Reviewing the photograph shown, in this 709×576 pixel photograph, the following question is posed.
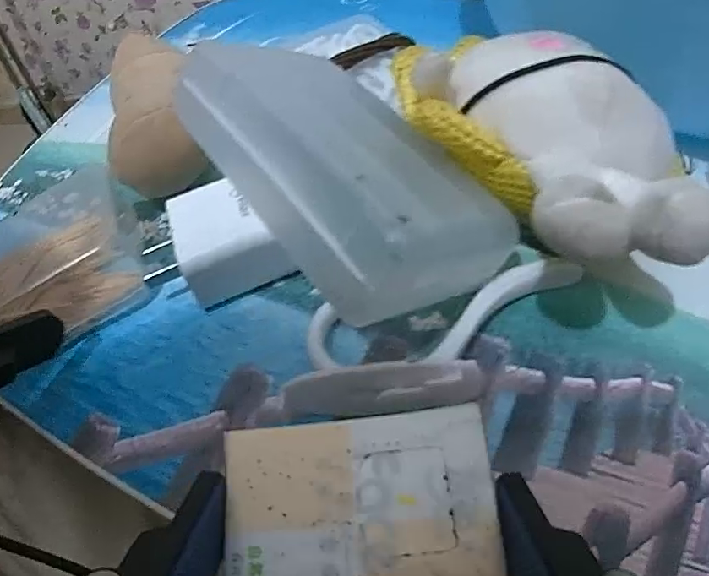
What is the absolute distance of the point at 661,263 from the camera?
0.162 metres

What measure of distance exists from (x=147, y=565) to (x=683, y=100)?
24.3 cm

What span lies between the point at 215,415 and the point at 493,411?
0.082 m

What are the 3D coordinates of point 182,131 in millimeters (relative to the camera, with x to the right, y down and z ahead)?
(-63, -60, 181)

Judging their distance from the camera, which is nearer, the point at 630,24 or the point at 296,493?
the point at 296,493

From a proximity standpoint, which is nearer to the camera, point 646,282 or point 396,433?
point 396,433

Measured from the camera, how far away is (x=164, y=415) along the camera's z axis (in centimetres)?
15.1

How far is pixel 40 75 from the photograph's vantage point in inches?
49.22

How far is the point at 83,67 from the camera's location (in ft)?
3.846

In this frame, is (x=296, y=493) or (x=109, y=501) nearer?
(x=296, y=493)

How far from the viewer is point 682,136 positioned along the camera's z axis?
8.07 inches

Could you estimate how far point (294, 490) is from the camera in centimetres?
10.3

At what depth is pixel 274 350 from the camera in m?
0.160

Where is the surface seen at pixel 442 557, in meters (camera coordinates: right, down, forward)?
(0.018, 0.053, 0.092)

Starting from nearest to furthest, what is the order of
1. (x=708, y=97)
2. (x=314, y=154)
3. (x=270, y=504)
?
1. (x=270, y=504)
2. (x=314, y=154)
3. (x=708, y=97)

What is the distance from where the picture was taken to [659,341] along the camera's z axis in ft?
0.473

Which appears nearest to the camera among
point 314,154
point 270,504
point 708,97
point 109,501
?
point 270,504

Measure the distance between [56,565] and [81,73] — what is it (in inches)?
55.91

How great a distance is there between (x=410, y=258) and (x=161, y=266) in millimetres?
114

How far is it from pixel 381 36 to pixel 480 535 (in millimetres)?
205

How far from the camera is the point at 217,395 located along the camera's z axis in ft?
0.500

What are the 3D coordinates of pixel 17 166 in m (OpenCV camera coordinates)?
(-0.209, -0.081, 0.269)

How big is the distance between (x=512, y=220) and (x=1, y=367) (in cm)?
16.1
